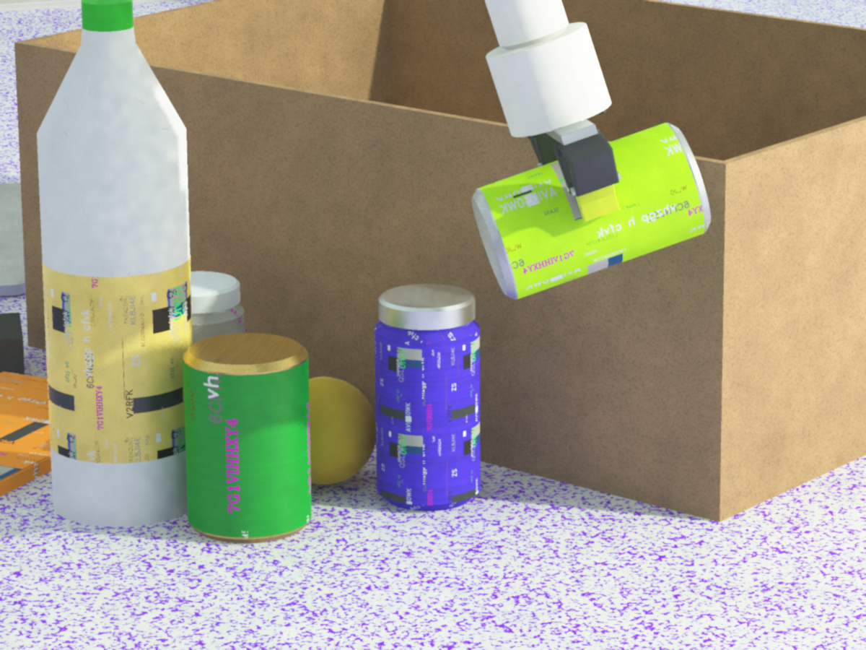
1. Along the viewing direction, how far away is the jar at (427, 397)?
1.93 m from the camera.
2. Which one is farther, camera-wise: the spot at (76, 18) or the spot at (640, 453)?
That would be the spot at (76, 18).
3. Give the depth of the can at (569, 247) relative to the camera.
That's 1.79 m.
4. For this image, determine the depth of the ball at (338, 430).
Its depth is about 1.97 m.
